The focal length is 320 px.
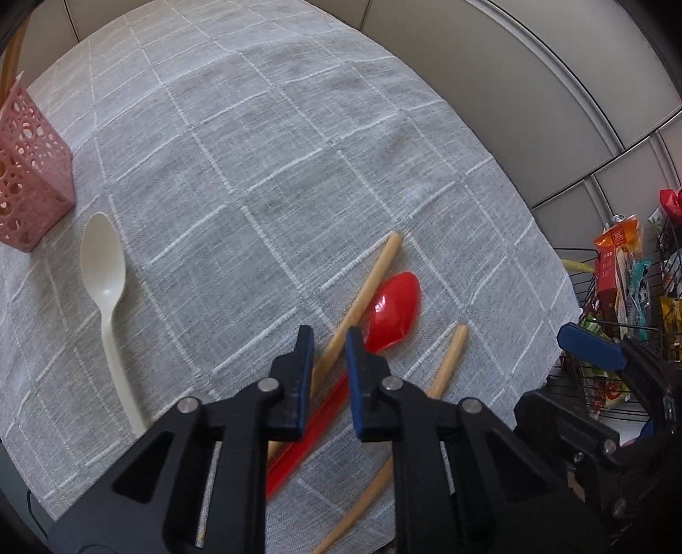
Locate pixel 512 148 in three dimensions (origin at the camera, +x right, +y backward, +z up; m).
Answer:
(0.430, -0.460, 0.280)

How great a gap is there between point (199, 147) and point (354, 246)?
0.12m

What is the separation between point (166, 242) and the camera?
0.13m

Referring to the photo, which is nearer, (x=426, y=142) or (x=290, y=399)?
(x=290, y=399)

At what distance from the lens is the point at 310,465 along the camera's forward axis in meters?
0.11

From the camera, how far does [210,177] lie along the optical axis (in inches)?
5.46

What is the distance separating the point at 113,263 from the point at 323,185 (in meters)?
0.13

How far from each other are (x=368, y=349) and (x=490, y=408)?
4.19 inches

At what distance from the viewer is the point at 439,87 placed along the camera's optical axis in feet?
1.73

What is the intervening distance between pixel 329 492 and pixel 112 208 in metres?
0.22

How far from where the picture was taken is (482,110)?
0.47 m

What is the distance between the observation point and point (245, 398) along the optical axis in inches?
2.48

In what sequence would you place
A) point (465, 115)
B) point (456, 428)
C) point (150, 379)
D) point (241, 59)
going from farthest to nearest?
1. point (465, 115)
2. point (241, 59)
3. point (150, 379)
4. point (456, 428)

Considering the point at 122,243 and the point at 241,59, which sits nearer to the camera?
the point at 122,243

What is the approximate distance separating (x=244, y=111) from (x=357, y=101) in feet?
0.28

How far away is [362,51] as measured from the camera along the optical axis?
0.628 ft

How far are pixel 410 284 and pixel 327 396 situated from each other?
74 millimetres

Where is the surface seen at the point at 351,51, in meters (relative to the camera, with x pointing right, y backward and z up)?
(0.021, -0.189, 0.206)

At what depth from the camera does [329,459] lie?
4.57 inches

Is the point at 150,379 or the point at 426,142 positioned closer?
the point at 150,379

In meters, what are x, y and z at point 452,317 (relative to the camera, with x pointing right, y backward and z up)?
(0.076, -0.147, -0.030)

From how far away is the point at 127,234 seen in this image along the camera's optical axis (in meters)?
0.12

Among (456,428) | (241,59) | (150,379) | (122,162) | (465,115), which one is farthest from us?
(465,115)
